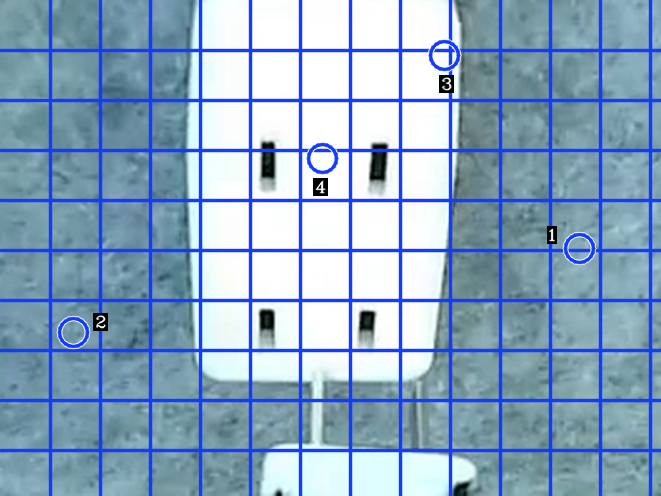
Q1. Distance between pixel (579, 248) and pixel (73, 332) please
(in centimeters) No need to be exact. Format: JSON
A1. {"estimate_cm": 7}

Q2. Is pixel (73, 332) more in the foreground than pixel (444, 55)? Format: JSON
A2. {"estimate": false}

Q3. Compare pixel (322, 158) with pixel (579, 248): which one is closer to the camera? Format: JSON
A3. {"estimate": "pixel (322, 158)"}

